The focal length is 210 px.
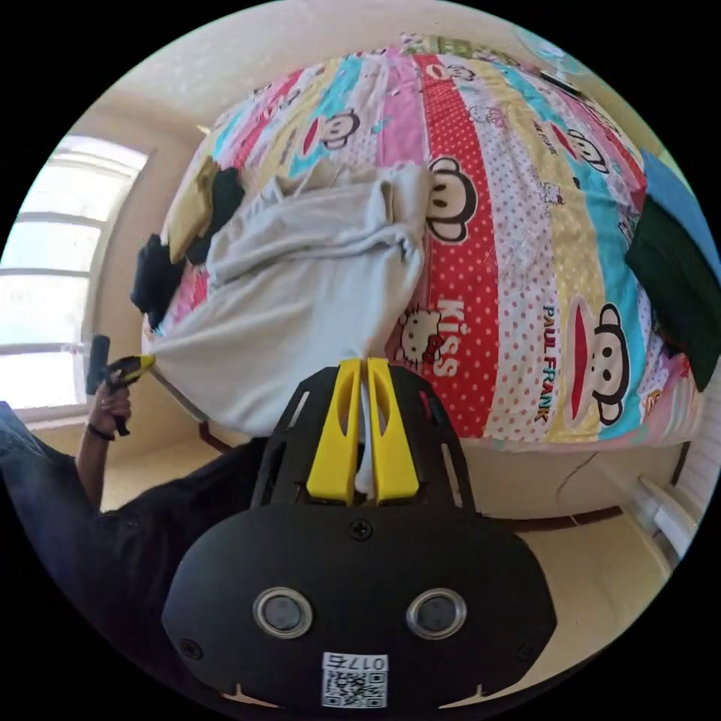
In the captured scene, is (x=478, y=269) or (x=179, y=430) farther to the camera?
(x=179, y=430)

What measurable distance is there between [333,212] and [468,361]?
34.0 cm

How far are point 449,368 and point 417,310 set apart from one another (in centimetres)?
10.1

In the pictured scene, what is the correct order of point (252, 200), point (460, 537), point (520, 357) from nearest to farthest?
1. point (460, 537)
2. point (520, 357)
3. point (252, 200)

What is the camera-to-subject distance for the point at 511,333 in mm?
269

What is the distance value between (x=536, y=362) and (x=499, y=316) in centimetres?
9.4

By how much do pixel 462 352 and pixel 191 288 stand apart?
2.629ft

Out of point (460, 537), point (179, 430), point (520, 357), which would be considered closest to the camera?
point (460, 537)

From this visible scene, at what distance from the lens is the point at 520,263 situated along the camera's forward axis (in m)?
0.260

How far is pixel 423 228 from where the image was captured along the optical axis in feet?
0.963

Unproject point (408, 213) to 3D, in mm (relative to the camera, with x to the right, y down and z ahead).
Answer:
(79, -255, 285)

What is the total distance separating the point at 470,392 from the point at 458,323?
0.106m

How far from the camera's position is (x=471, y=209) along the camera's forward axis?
0.909ft

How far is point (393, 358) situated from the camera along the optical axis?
321 mm

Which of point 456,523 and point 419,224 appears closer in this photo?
point 456,523

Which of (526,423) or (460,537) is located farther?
(526,423)

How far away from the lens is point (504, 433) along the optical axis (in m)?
0.288

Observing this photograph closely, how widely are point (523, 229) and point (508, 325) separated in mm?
185

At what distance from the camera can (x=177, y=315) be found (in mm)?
574

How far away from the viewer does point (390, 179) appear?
286 millimetres

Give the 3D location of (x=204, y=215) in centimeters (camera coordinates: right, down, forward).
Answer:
(-45.0, -44.2, 40.9)

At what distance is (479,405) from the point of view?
29.1cm

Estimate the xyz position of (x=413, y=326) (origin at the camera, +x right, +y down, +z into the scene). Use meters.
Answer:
(0.082, -0.067, 0.316)
